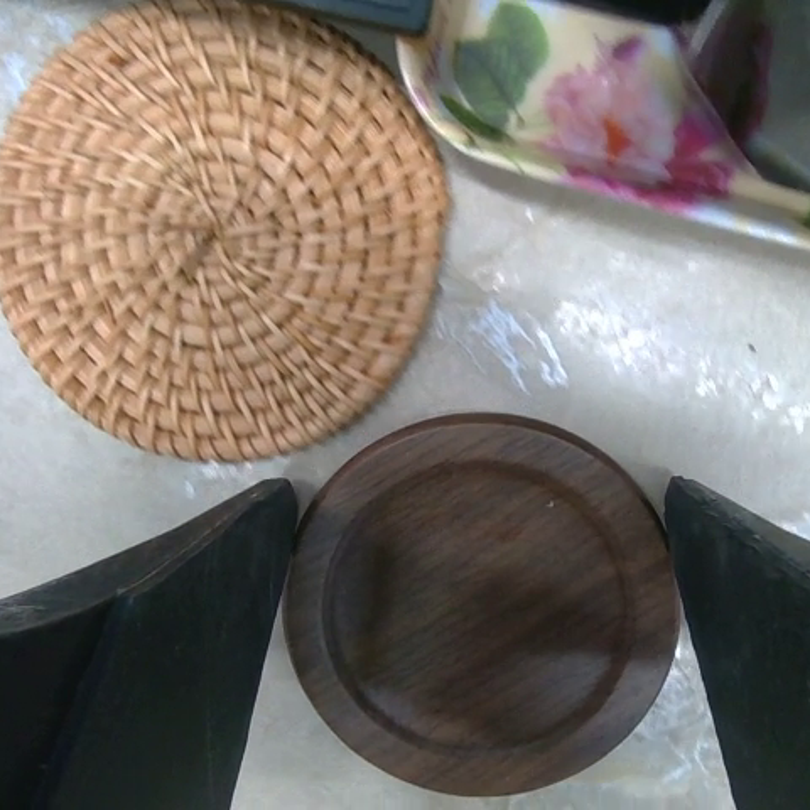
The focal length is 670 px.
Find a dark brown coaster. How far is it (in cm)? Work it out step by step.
Location: (473, 675)
Edges: (293, 560), (674, 650)
Apparent span = √((674 - 293)² + (650 - 560)²) = 391 px
Real span ≈ 8.4 cm
Depth = focal length · real span / apparent span = 670 · 8.4 / 391 = 14.4 cm
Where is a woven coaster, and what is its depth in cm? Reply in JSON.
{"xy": [211, 220], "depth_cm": 13.9}
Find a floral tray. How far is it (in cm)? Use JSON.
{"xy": [608, 118], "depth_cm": 14.0}
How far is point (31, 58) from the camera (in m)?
0.14
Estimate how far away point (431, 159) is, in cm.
13.9
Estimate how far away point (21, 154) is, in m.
0.14
